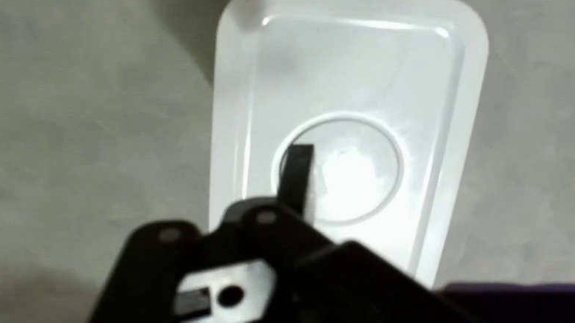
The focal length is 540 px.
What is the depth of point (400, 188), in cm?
23.2
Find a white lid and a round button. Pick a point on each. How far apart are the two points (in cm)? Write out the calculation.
White lid: pixel (352, 59), depth ~ 20.5 cm
Round button: pixel (355, 170), depth ~ 22.5 cm
Difference in the image plane ~ 4.4 cm
Depth difference = 22.5 - 20.5 = 2.0 cm
Total distance = sqrt(difference in the image plane**2 + depth difference**2) = sqrt(4.4**2 + 2.0**2) = 4.8 cm
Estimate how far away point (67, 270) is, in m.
0.416
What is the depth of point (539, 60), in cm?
40.5
